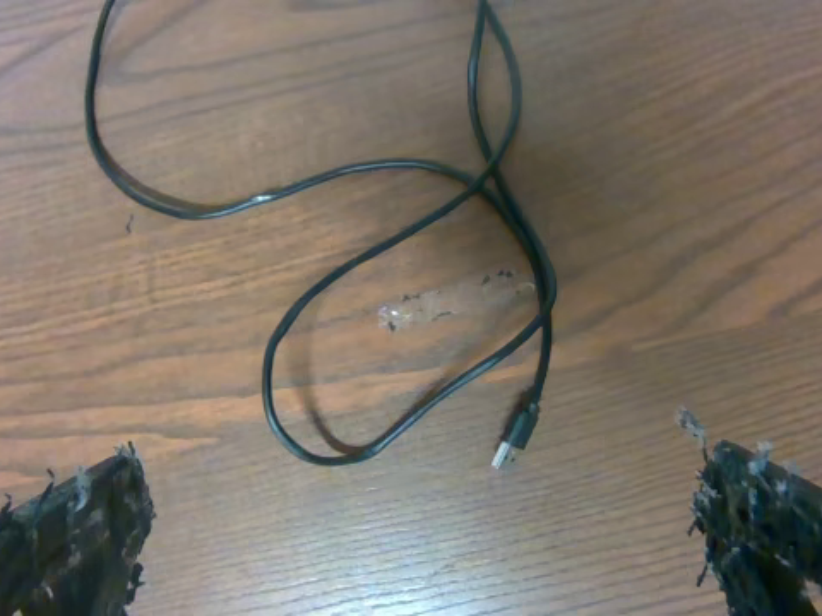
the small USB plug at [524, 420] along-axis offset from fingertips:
15 centimeters
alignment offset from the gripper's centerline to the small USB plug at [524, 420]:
5 centimeters to the right; 9 centimeters down
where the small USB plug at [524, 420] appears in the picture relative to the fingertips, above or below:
above
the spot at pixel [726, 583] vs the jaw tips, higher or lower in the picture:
lower
